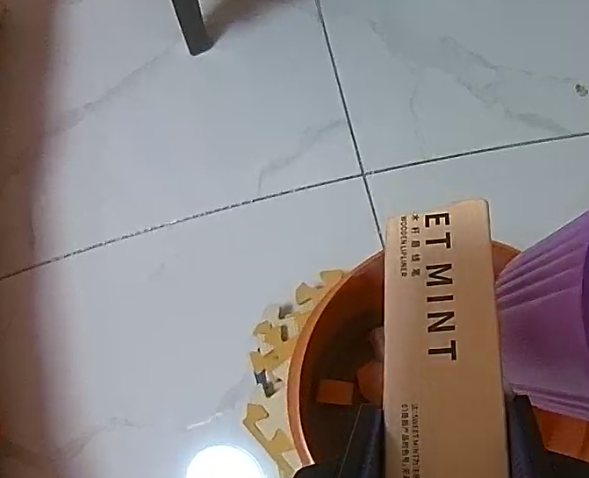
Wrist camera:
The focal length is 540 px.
The front-to-back separation from the spot at pixel <417, 326> back to the spot at pixel <485, 9> is 70.8 cm.
The estimated depth of the spot at pixel <10, 476> from the camera is 64.9 cm.
In the real scene, the spot at pixel <404, 202> and the spot at pixel <35, 370> are separated by 57.5 cm, point to point.
The distance of the spot at pixel <340, 392> from the spot at pixel <10, 476> is about 51.6 cm.
Looking through the camera, the spot at pixel <420, 232> is about 12.9 cm away.
